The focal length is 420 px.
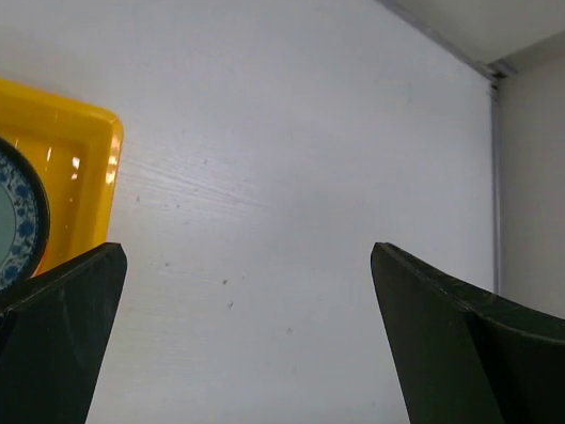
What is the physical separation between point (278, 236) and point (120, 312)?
8.07 inches

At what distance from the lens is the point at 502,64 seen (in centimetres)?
90.2

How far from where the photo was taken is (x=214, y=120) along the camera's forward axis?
0.48m

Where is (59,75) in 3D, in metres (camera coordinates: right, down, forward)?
(-0.213, -0.131, 0.384)

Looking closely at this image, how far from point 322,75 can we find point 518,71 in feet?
1.87

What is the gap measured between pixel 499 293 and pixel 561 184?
241 mm

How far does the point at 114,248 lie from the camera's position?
0.14 metres

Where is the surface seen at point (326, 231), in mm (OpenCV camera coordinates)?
(58, 26, 567)

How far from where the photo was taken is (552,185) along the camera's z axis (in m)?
0.83

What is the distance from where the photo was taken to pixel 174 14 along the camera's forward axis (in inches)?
18.31

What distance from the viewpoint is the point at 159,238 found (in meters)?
0.43

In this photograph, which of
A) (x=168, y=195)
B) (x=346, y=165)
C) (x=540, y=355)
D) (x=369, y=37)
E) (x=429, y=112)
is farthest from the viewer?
(x=429, y=112)

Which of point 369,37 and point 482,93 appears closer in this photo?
point 369,37

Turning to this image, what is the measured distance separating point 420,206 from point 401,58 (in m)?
0.26

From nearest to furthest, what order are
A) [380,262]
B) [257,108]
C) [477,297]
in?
[477,297] → [380,262] → [257,108]

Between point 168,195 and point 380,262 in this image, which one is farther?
point 168,195

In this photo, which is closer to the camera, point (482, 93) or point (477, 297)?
point (477, 297)

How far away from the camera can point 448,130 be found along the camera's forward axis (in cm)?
77.7

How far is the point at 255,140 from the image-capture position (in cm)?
51.4

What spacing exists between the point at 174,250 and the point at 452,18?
666 millimetres

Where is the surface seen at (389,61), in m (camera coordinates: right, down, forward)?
(0.177, -0.250, 0.696)

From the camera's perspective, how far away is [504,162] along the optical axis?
91.2cm

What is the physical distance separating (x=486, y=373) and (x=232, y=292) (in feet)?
1.34
